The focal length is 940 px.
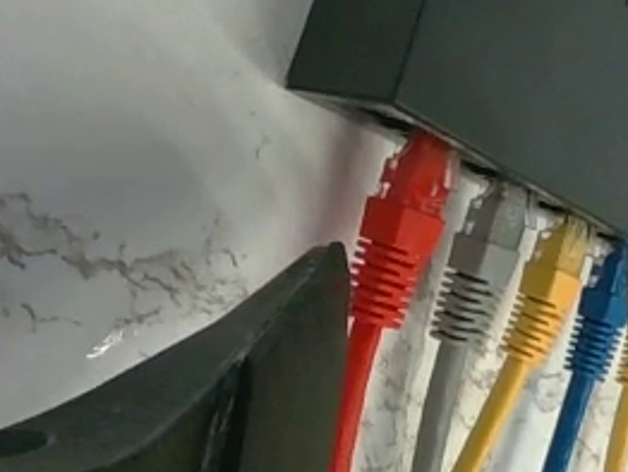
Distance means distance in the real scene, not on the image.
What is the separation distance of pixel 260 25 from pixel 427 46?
2.8 centimetres

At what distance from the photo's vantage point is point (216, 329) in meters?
0.110

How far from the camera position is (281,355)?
105 mm

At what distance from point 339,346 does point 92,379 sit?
3.8 cm

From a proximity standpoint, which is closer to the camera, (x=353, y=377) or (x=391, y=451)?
(x=353, y=377)

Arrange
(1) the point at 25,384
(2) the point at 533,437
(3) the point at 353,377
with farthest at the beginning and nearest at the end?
1. (2) the point at 533,437
2. (3) the point at 353,377
3. (1) the point at 25,384

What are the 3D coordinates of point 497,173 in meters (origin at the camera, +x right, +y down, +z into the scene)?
(0.035, -0.012, 0.175)

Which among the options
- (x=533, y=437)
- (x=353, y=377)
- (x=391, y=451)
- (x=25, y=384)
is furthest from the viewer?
(x=533, y=437)

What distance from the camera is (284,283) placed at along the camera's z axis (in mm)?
126

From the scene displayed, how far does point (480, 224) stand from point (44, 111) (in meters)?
0.090

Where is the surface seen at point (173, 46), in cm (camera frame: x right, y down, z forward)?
(-2.1, -2.9, 14.6)

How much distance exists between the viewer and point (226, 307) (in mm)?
164

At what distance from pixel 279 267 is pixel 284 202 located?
0.038 ft

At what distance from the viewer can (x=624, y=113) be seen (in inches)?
7.74

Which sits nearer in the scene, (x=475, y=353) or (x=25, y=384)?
(x=25, y=384)

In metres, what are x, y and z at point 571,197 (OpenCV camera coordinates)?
(0.053, -0.008, 0.187)

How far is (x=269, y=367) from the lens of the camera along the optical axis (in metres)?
0.101

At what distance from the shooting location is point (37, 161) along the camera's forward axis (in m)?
0.135

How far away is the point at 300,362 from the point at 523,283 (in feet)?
0.356

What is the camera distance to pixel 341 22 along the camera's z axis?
15.5 centimetres

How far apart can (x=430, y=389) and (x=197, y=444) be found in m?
0.120

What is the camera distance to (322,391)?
5.00 inches
